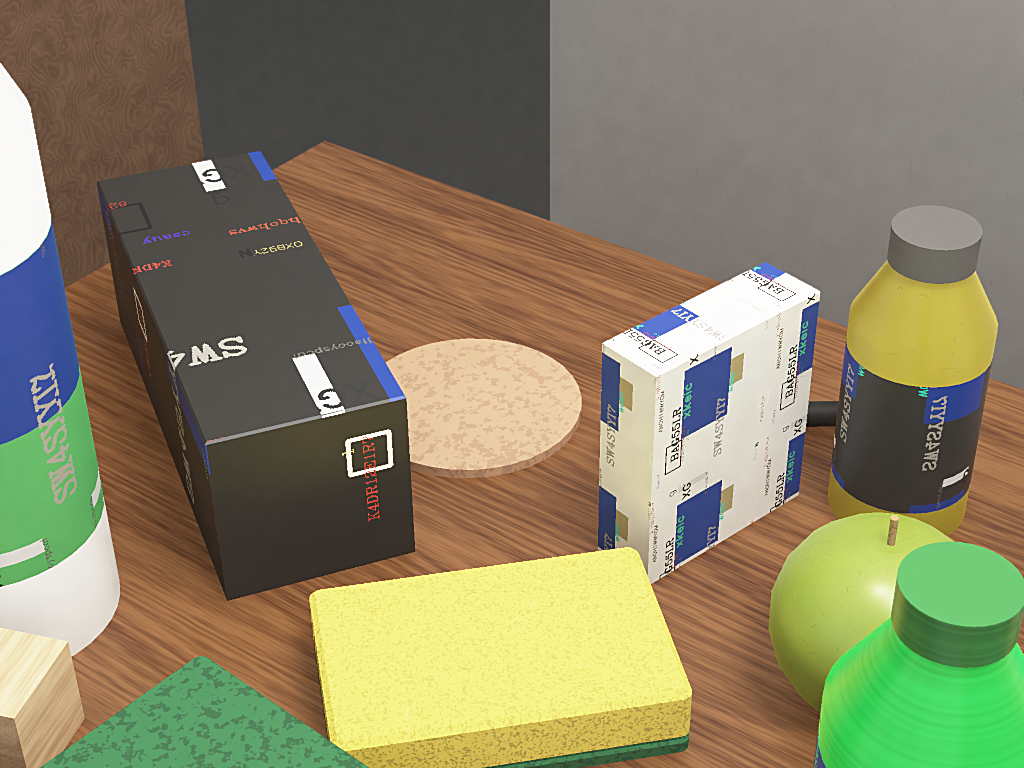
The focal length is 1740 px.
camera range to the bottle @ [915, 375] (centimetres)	59
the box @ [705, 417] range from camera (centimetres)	59
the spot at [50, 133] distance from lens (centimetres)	89
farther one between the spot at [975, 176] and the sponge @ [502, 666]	spot at [975, 176]
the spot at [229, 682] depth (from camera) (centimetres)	53
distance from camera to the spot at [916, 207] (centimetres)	59
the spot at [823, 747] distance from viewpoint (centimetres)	44
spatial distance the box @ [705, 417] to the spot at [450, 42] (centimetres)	193
